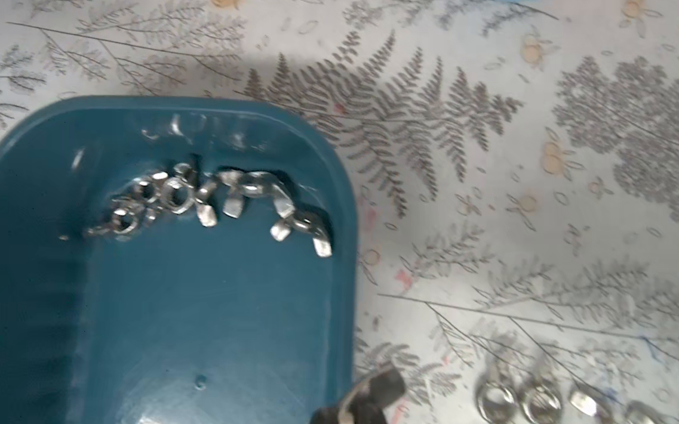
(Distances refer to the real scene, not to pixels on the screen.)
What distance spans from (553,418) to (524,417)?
1.3cm

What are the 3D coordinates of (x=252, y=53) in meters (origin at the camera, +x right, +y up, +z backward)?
(-0.052, 0.089, -0.240)

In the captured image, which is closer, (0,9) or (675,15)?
(675,15)

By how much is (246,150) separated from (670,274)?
0.754 feet

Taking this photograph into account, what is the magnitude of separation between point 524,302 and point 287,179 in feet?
0.456

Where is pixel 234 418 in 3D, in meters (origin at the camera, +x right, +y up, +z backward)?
(-0.054, -0.100, -0.212)

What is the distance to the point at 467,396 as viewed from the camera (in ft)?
0.675

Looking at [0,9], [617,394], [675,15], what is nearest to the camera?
[617,394]

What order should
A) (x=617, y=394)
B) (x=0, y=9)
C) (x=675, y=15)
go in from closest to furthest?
1. (x=617, y=394)
2. (x=675, y=15)
3. (x=0, y=9)

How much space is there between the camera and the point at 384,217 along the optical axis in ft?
0.723

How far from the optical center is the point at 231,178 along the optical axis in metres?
0.221

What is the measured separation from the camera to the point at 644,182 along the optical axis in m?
0.211

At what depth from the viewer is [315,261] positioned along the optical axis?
21.8 cm

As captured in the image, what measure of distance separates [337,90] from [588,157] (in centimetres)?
14.2

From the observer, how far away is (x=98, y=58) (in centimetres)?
24.9

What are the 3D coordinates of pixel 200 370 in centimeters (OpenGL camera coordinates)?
(-7.4, -7.8, -21.6)

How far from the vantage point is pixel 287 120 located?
0.532 feet

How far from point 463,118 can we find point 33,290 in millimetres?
234

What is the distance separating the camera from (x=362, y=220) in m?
0.221

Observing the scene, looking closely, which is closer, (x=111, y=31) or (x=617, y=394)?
(x=617, y=394)

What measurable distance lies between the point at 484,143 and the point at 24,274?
0.782 feet

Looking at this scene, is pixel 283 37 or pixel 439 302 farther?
pixel 283 37

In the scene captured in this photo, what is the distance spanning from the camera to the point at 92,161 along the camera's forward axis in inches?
8.15
